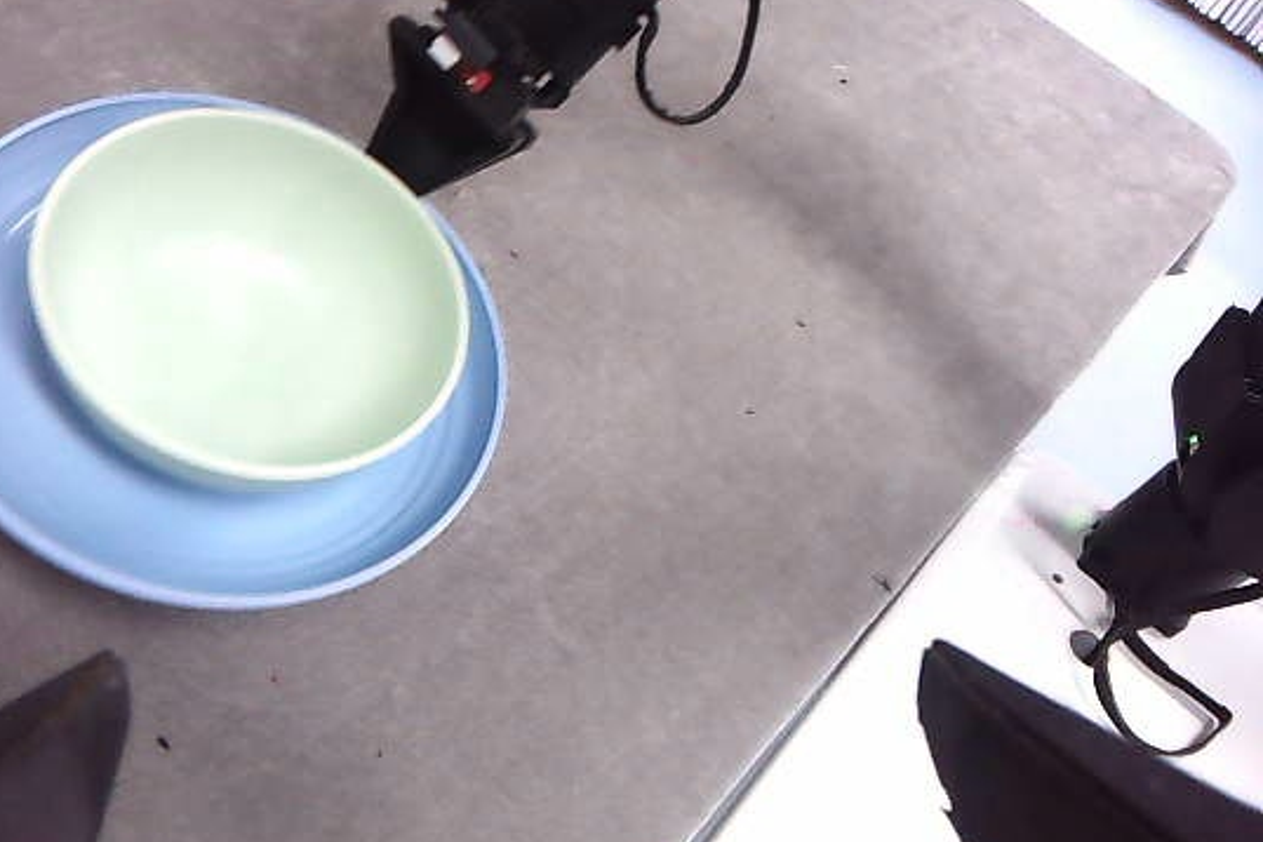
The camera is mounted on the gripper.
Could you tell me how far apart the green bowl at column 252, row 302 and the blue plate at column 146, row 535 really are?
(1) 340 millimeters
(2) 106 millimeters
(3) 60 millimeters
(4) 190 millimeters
2
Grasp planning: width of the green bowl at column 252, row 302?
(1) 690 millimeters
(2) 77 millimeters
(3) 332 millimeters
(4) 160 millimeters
4
